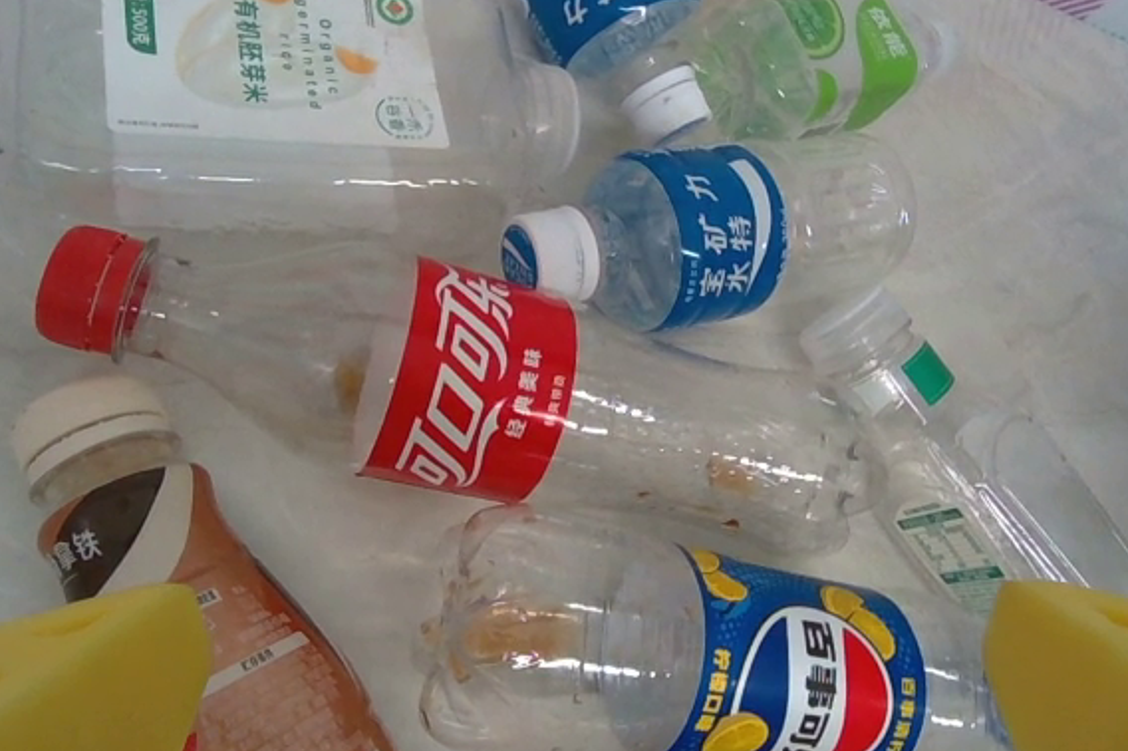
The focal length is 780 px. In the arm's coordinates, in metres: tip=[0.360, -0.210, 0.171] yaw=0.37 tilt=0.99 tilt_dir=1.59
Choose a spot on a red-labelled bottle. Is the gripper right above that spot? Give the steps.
Red-labelled bottle: at (463, 376)
Going straight down, the gripper lands at: (370, 666)
Error right in the picture ≈ 0.009 m
Error up in the picture ≈ 0.065 m
Picture right, in the arm's axes = (cos(yaw), sin(yaw)) = (cos(0.37), sin(0.37)) = (0.932, 0.362)
Picture up, in the arm's axes = (-sin(yaw), cos(yaw)) = (-0.362, 0.932)
Move = error right * picture right + error up * picture up = 0.009 * (0.932, 0.362) + 0.065 * (-0.362, 0.932) = (-0.015, 0.064) m
Target = tip + move = (0.360, -0.210) + (-0.015, 0.064) = (0.345, -0.146) m
Distance to move = sqrt((-0.015)^2 + 0.064^2) = 0.066 m
Lined up (within 0.02 m)? 0.066 >= 0.02, so no
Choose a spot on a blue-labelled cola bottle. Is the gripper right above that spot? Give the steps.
Blue-labelled cola bottle: at (799, 666)
Going straight down, the gripper lands at: (370, 666)
Error right in the picture ≈ 0.107 m
Error up in the picture ≈ 0.000 m
Picture right, in the arm's axes = (cos(yaw), sin(yaw)) = (cos(0.37), sin(0.37)) = (0.932, 0.362)
Picture up, in the arm's axes = (-sin(yaw), cos(yaw)) = (-0.362, 0.932)
Move = error right * picture right + error up * picture up = 0.107 * (0.932, 0.362) + 0.000 * (-0.362, 0.932) = (0.100, 0.039) m
Target = tip + move = (0.360, -0.210) + (0.100, 0.039) = (0.460, -0.171) m
Distance to move = sqrt(0.100^2 + 0.039^2) = 0.107 m
Lined up (within 0.02 m)? 0.107 >= 0.02, so no
